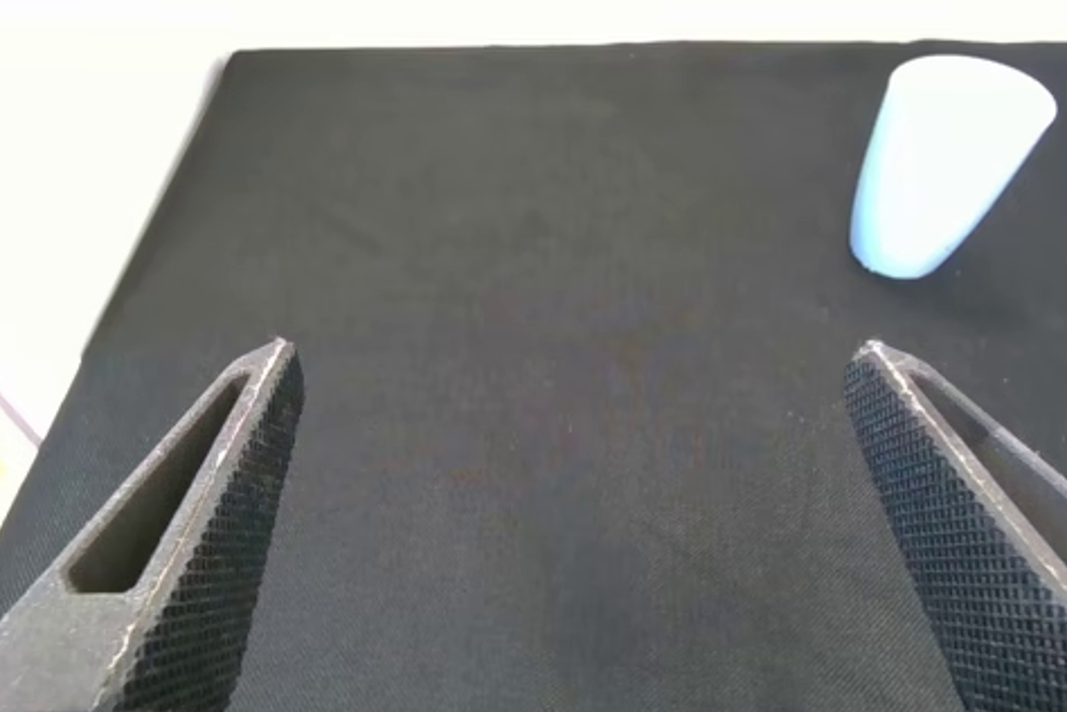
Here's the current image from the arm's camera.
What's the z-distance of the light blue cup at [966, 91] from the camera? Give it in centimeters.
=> Looks like 38.3 cm.
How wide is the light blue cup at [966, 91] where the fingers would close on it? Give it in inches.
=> Approximately 2.8 in.
